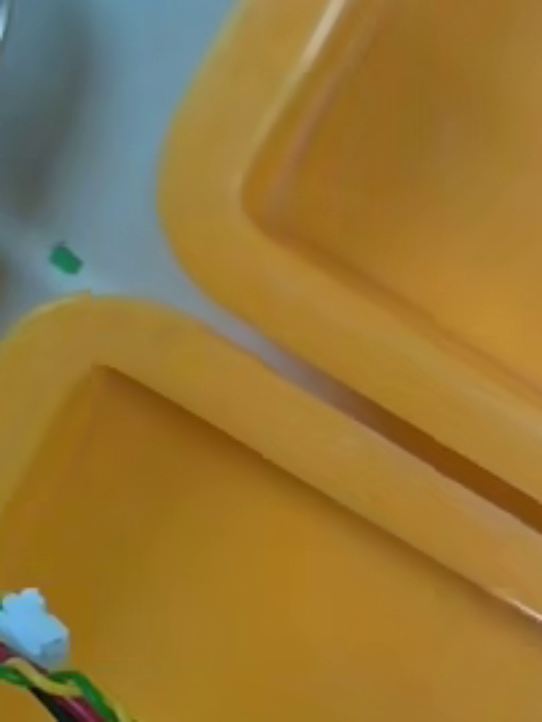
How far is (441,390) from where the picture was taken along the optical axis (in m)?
0.204

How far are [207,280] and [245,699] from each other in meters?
0.132

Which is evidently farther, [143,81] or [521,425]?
[143,81]

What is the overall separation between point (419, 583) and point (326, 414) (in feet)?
0.297

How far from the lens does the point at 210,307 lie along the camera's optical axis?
268mm

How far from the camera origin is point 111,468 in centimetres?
27.0

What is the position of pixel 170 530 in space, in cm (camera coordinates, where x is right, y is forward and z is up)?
(-2.6, 27.2, -4.4)

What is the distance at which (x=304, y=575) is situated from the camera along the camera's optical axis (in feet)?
0.899

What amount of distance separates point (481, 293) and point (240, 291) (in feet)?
0.290

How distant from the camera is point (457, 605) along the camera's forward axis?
276mm

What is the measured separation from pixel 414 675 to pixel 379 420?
100mm

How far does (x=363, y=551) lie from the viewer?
274 mm

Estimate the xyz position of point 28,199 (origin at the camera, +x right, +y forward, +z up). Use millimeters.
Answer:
(-60, 263, 39)

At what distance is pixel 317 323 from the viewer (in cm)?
20.1

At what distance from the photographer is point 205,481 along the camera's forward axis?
10.65 inches

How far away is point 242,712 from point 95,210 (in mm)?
137

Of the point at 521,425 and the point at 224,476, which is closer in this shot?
the point at 521,425

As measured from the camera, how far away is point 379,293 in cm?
26.6

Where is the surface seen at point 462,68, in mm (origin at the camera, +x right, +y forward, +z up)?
(44, 261, 67)

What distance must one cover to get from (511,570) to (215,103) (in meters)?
0.105
